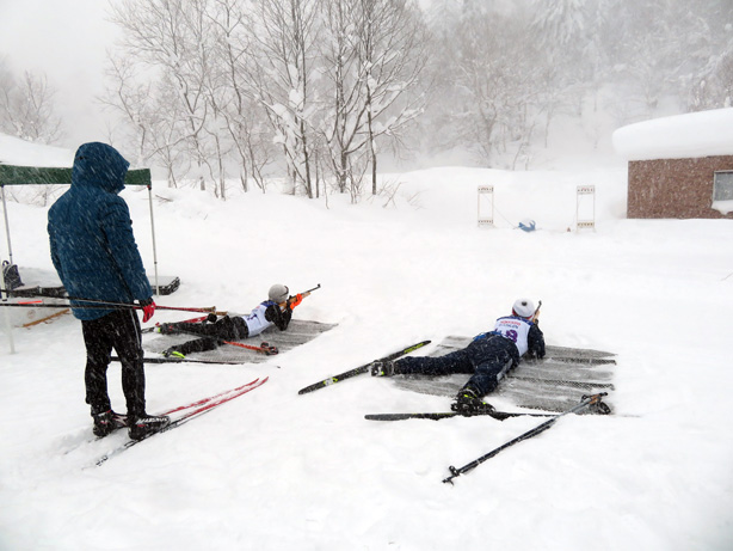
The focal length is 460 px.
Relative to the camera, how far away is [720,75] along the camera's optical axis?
119 ft

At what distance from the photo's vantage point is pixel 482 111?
41.3 metres

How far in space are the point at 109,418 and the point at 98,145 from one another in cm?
227

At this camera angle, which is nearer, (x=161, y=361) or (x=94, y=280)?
(x=94, y=280)

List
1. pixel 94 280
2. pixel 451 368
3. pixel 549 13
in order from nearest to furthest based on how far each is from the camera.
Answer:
pixel 94 280
pixel 451 368
pixel 549 13

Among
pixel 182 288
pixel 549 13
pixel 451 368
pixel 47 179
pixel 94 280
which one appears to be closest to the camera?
pixel 94 280

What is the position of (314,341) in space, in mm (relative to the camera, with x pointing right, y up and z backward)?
(-761, -962, -6746)

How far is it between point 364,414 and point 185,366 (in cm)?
267

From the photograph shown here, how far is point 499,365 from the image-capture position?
4797mm

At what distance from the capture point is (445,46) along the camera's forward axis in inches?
1820

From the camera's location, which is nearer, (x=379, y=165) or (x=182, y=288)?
(x=182, y=288)

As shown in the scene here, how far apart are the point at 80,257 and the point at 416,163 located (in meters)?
48.0

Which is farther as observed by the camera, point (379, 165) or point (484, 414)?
point (379, 165)

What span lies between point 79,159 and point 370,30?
1703cm

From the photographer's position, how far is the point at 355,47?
59.6 ft

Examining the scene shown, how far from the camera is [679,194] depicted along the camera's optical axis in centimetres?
1664

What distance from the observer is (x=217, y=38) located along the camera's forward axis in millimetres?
19422

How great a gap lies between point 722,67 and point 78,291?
1866 inches

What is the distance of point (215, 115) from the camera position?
22.0m

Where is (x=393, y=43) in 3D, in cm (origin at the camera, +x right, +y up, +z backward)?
(111, 958, -1905)

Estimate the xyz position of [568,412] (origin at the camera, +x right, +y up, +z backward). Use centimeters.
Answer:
(171, -116, -389)

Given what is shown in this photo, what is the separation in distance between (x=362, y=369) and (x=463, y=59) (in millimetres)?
45901

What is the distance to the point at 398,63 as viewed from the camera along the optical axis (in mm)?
19141
